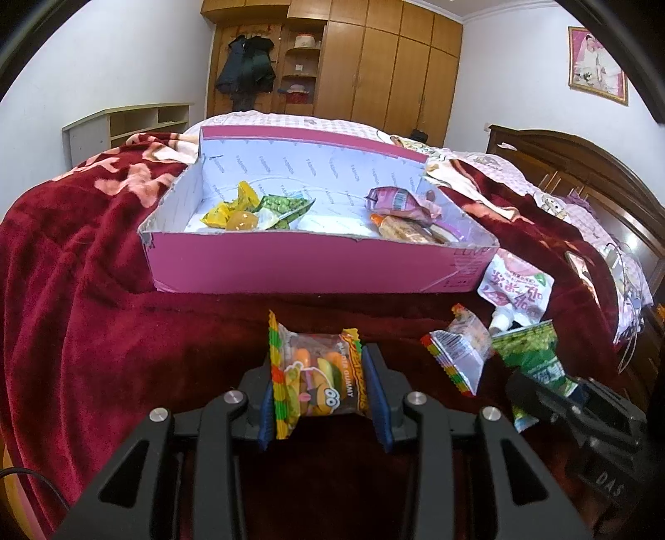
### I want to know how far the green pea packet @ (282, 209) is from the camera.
19.4 centimetres.

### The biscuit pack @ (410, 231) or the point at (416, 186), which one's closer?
The biscuit pack @ (410, 231).

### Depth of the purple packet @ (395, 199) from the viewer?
23.3 centimetres.

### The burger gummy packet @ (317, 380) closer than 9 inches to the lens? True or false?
True.

